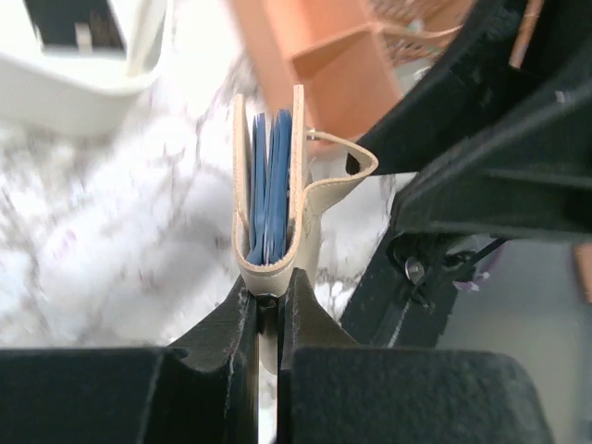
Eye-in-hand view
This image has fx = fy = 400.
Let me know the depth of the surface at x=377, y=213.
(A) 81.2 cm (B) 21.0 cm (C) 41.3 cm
C
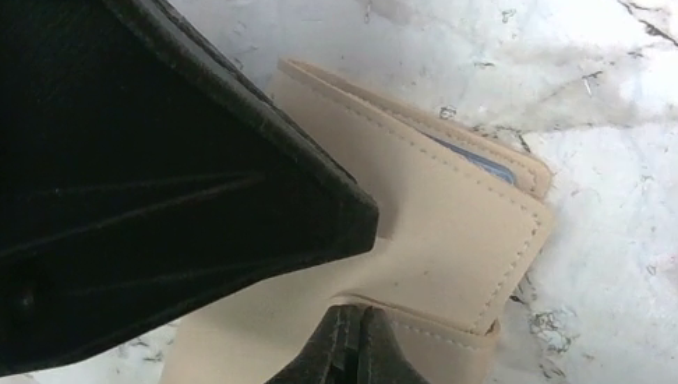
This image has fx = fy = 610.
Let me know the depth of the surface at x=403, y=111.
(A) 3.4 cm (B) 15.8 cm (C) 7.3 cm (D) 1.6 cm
B
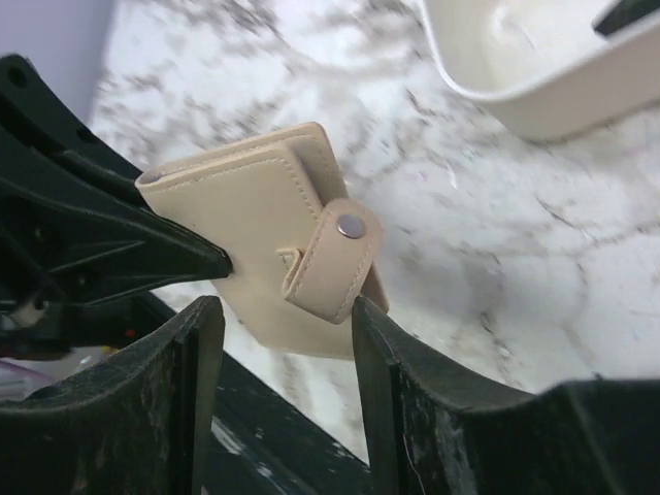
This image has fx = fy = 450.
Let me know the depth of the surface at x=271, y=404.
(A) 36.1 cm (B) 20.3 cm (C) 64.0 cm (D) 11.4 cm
A
